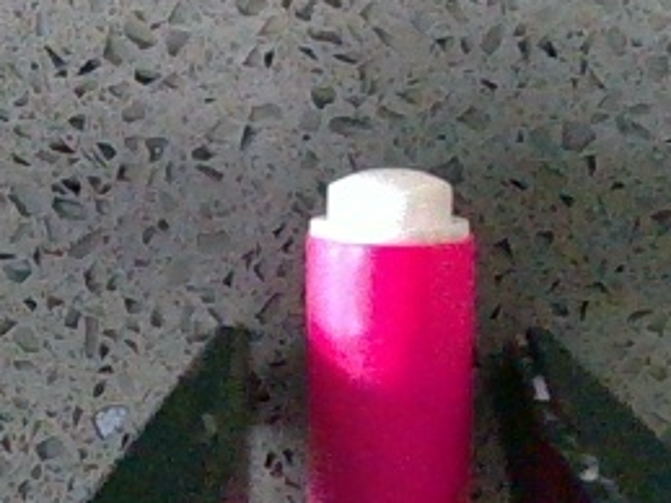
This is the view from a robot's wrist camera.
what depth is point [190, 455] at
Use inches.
3.1
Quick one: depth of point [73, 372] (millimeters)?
104
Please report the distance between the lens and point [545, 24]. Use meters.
0.100
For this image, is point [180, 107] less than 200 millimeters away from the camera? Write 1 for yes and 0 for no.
1
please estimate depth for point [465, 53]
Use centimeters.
10.0
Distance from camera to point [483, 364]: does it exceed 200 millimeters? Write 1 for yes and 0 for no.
0
